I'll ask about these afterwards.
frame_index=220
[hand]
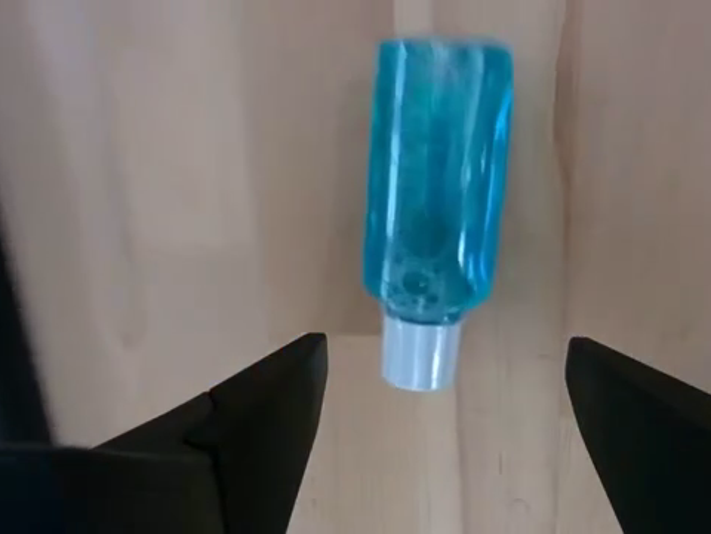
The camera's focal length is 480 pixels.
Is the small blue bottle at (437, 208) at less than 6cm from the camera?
no
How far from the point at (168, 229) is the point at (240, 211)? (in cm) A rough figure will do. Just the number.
3
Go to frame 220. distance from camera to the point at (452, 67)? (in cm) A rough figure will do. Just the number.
11
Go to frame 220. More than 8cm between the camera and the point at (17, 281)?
yes
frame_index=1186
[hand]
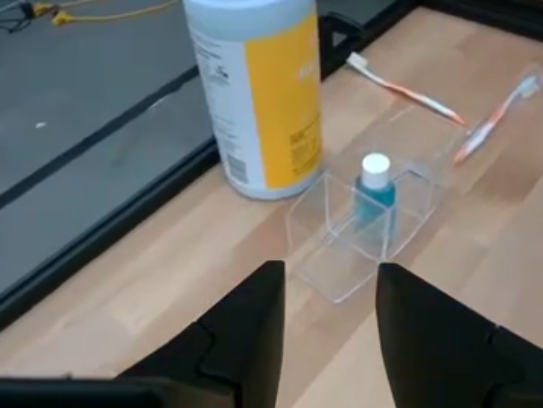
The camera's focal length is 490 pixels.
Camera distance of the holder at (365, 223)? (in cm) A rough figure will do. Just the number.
43
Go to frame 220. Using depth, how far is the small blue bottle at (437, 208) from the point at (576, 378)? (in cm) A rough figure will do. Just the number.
5
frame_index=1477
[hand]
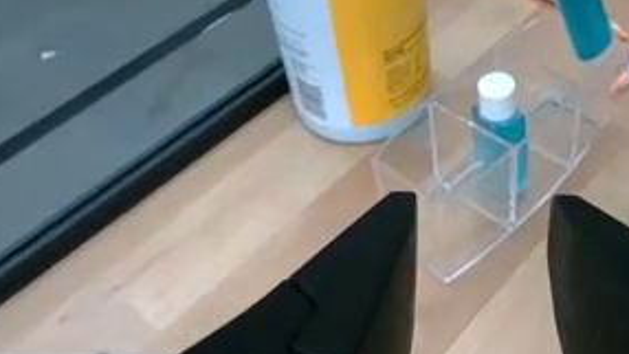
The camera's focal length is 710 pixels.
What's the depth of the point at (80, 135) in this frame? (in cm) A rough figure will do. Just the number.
196
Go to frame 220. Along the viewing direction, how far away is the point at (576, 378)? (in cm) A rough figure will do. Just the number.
10
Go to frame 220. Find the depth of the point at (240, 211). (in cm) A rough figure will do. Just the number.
15
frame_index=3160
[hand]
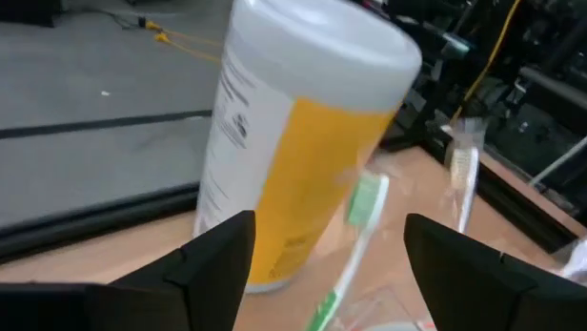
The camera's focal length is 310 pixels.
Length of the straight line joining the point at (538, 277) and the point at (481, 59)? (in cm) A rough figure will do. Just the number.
229
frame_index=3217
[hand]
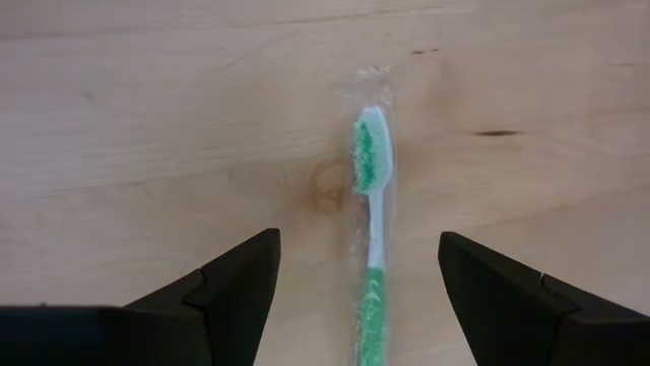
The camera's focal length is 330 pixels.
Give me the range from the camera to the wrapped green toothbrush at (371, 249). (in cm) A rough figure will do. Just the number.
14
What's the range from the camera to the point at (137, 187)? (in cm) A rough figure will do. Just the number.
12
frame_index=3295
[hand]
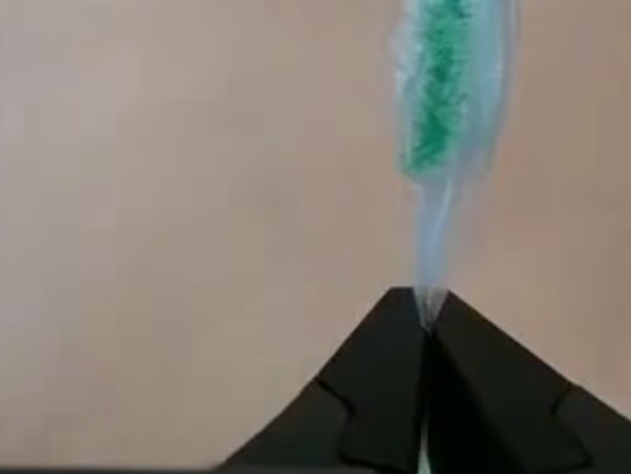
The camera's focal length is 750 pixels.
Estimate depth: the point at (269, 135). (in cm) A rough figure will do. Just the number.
22
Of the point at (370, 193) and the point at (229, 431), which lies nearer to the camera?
point at (229, 431)
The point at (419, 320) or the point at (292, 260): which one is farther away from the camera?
point at (292, 260)
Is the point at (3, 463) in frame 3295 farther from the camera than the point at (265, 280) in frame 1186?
yes
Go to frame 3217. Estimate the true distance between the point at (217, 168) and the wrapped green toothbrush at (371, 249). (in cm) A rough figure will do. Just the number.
7
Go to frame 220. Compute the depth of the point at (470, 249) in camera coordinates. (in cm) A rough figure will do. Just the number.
12
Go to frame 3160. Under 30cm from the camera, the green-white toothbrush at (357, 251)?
yes
